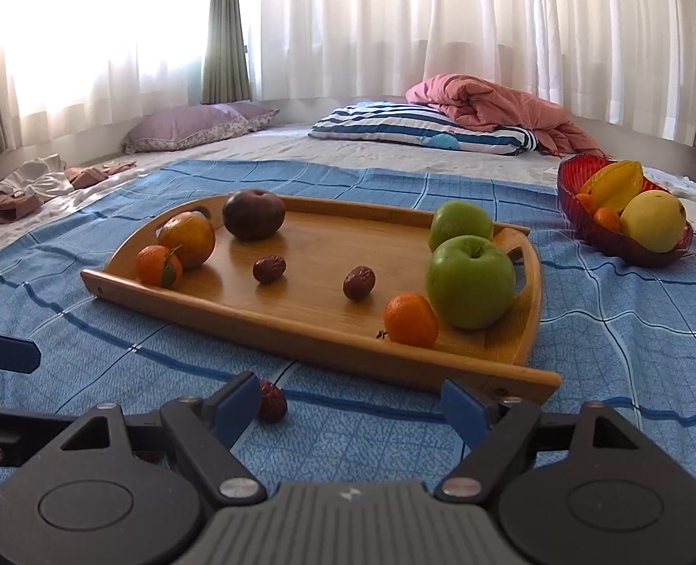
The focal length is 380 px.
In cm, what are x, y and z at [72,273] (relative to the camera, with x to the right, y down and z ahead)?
(-30.9, -1.0, 34.7)

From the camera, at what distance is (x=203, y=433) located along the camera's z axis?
7.8cm

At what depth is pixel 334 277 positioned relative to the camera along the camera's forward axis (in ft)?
1.049

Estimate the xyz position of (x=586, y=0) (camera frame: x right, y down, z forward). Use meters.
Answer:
(1.021, -1.222, 1.052)

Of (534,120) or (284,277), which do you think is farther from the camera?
(534,120)

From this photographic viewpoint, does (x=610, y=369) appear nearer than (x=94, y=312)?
Yes

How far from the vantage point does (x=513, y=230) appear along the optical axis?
362 mm

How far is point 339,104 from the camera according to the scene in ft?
5.480

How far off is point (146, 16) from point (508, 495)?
6.033 ft

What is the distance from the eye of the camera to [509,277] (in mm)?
224

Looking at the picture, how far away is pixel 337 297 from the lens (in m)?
0.293

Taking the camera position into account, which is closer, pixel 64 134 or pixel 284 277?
pixel 284 277

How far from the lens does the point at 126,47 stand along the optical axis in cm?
111.6

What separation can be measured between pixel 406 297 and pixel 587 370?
133mm

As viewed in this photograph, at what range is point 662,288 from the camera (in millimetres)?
304

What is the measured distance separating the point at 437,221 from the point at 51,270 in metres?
0.427

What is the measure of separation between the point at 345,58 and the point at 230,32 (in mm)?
581

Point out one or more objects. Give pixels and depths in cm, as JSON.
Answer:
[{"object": "wooden tray", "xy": [315, 329], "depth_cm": 22.0}]
